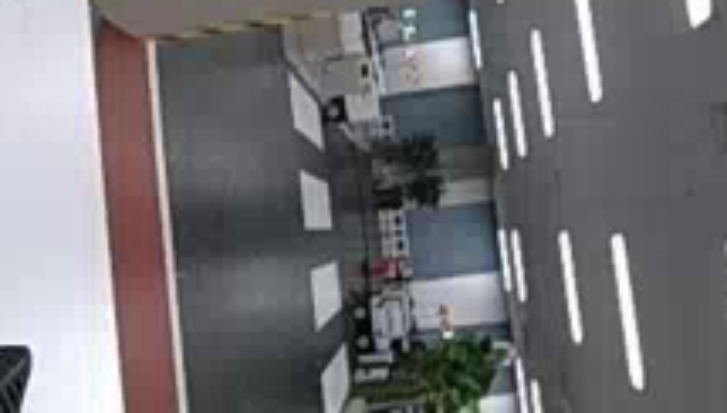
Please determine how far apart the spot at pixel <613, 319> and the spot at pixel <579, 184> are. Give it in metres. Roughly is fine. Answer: I'd say 1.43 m.
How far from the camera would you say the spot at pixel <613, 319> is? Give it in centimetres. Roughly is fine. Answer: The spot at pixel <613, 319> sits about 708 cm away.
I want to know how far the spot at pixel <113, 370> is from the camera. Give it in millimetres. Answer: Estimated at 622 mm.
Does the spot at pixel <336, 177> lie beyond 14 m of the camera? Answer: no
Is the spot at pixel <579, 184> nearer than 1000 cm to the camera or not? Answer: yes
